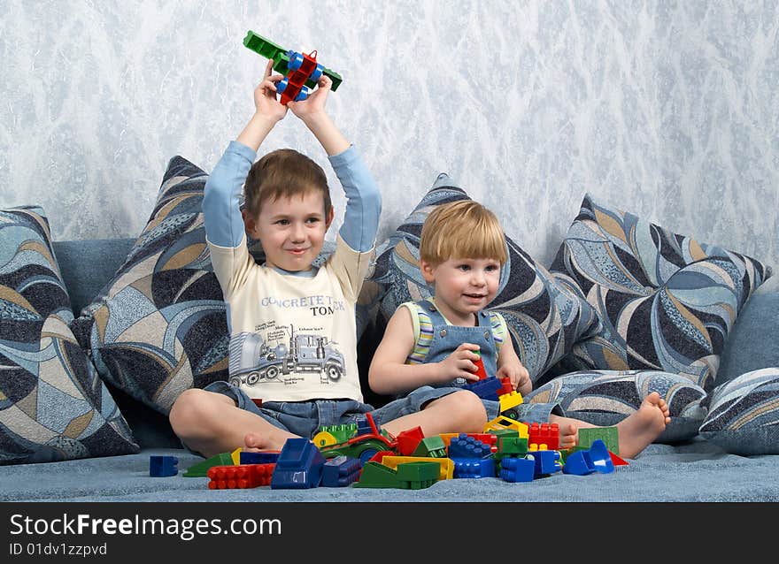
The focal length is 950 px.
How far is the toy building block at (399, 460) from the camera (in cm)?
117.4
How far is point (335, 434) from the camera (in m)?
1.338
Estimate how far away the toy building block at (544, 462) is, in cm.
120.5
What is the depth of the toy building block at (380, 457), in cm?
121.4
